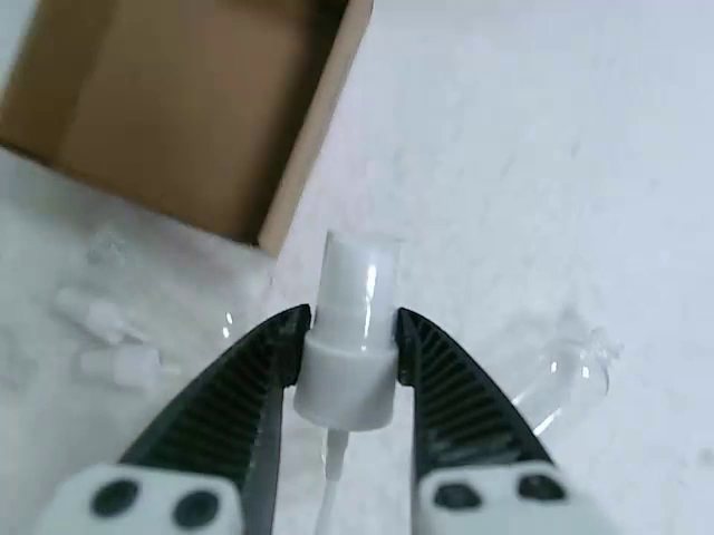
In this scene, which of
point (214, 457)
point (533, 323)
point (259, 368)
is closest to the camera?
point (214, 457)

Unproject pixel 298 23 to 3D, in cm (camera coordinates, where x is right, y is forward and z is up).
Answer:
(-4.4, 31.6, 15.3)

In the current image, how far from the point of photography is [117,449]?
0.294 metres

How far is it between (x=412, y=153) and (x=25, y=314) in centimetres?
25.5

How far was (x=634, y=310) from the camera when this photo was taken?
301mm

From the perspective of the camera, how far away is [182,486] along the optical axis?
7.6cm

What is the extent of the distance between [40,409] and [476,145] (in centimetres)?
30.6

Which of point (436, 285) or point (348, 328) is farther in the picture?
point (436, 285)

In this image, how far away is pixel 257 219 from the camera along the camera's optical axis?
0.307 metres

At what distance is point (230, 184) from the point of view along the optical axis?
0.309 meters

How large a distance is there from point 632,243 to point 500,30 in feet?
0.511

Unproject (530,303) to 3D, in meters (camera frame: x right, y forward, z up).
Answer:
(0.097, 0.302, -0.022)

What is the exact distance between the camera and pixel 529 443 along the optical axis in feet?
0.293

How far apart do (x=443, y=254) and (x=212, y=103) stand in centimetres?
17.1

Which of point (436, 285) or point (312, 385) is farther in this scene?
point (436, 285)

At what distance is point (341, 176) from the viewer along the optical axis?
31.2 centimetres

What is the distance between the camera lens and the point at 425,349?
0.395 ft

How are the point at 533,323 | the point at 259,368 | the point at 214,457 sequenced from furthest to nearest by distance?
the point at 533,323, the point at 259,368, the point at 214,457

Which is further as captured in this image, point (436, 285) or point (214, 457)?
point (436, 285)

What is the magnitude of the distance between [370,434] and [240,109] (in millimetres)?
212

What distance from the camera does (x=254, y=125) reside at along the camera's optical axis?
31.2 cm

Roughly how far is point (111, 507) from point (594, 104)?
12.98 inches

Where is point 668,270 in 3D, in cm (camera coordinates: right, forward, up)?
(18.0, 30.4, -0.1)
